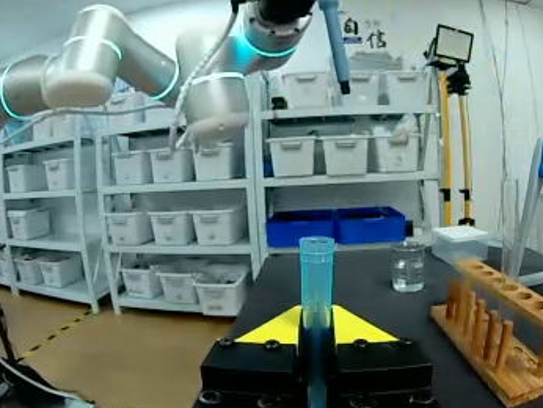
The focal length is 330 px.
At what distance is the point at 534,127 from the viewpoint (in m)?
2.213

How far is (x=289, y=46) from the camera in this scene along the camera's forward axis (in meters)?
0.451

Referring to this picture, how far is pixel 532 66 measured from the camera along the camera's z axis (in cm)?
215.9

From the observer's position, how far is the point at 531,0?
200.8 centimetres

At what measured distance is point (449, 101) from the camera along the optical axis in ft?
7.536

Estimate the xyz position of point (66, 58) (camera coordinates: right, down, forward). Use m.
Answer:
(-0.360, -0.237, 0.448)

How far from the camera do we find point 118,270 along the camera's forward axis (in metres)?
2.385

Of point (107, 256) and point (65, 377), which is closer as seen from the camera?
point (65, 377)

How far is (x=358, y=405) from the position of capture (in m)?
0.086

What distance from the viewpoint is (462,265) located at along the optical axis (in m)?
0.398

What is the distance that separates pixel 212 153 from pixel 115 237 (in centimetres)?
96.8

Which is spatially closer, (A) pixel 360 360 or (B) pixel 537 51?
(A) pixel 360 360

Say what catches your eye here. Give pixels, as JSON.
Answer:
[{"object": "beaker", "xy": [410, 265]}]

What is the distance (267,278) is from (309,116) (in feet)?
4.838

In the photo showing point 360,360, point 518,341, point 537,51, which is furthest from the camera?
point 537,51

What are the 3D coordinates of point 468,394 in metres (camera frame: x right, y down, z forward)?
(0.185, 0.194, 0.244)

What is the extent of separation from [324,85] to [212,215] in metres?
1.076

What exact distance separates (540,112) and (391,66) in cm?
151.6
